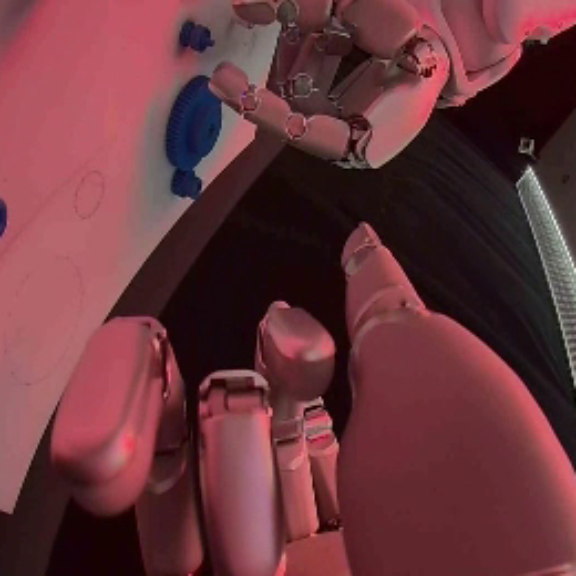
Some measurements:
Prompt: How far into the scene is the surface at (142, 218), counting from the camera (inches)?
Response: 7.6 inches

Prompt: What's the length of the vector from the surface at (142, 218) to the surface at (129, 264) (inches)?
Response: 1.0 inches

Prompt: The surface at (151, 218) from the surface at (149, 220), distance (inches)?
Response: 0.1 inches

Prompt: Which is at less depth: the surface at (182, 187) or the surface at (182, 109)?
Response: the surface at (182, 109)

Prompt: How much distance separates the camera from the surface at (129, 264) (inches)?
Response: 7.7 inches

Prompt: For the surface at (167, 80) and the surface at (151, 218), whose distance to the camera is larger?
Response: the surface at (151, 218)

